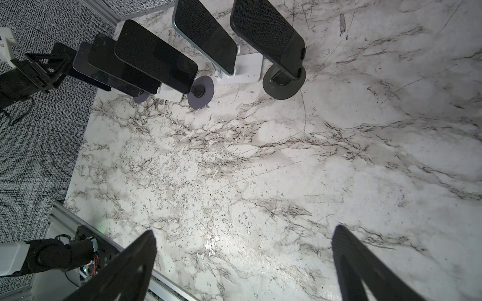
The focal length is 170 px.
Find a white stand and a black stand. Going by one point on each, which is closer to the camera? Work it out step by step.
White stand: pixel (169, 94), depth: about 47.7 cm
Black stand: pixel (282, 87), depth: about 34.6 cm
Compare the depths: 34.6 < 47.7
Closer: black stand
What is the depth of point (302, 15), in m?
0.359
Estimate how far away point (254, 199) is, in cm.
32.9
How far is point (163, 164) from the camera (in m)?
0.446
